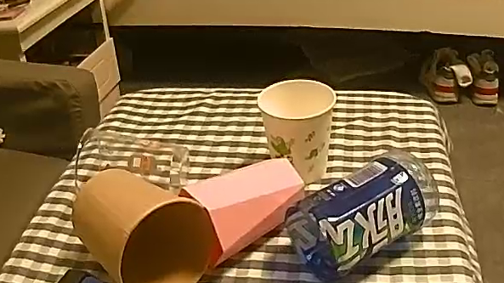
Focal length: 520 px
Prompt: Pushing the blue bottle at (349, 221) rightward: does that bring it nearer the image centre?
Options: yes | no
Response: no

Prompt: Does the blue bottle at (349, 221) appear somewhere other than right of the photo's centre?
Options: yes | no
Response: no

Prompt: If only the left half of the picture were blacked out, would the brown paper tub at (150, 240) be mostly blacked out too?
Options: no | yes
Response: yes

